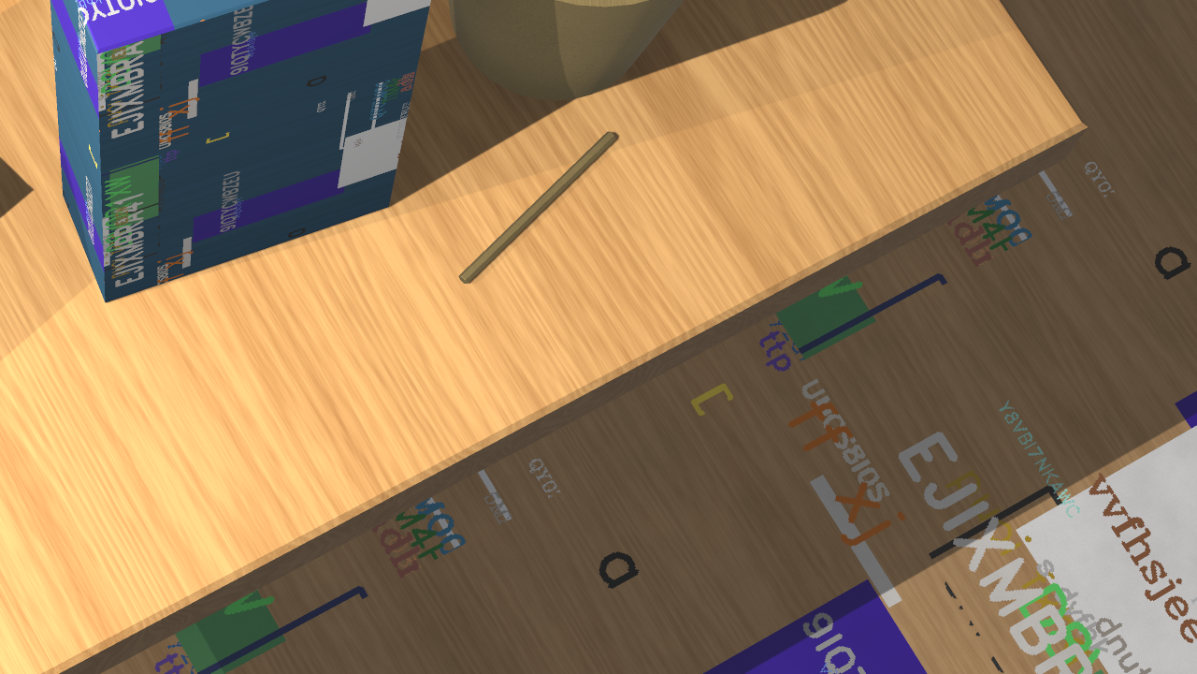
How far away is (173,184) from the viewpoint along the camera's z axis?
802 millimetres

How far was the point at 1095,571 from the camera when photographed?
5.062 feet

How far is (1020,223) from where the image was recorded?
160.7 centimetres

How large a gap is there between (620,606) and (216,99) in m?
0.772

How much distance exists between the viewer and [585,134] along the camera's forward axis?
908 mm

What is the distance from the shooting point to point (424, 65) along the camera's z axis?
2.979ft

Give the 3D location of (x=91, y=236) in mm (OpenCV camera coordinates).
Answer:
(-147, -29, 842)

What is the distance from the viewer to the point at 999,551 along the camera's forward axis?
60.58 inches

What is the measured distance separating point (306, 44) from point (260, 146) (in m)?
0.058

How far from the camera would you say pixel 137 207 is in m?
0.807

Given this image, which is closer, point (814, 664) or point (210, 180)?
point (210, 180)

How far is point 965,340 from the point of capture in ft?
5.177

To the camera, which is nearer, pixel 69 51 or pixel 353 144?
pixel 69 51

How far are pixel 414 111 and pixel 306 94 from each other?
4.81 inches

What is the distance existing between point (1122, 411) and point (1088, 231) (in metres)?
0.105

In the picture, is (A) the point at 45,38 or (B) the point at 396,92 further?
(A) the point at 45,38

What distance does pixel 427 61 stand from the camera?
0.909m

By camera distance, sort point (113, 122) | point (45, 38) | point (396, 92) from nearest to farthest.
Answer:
point (113, 122) → point (396, 92) → point (45, 38)

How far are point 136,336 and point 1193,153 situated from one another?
91.3cm

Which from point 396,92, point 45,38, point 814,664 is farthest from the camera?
point 814,664

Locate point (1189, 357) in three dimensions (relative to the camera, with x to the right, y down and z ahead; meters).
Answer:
(0.324, 0.011, 1.594)

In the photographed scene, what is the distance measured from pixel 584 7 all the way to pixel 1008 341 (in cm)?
80.0

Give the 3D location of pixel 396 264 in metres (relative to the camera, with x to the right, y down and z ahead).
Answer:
(-0.061, -0.022, 0.884)
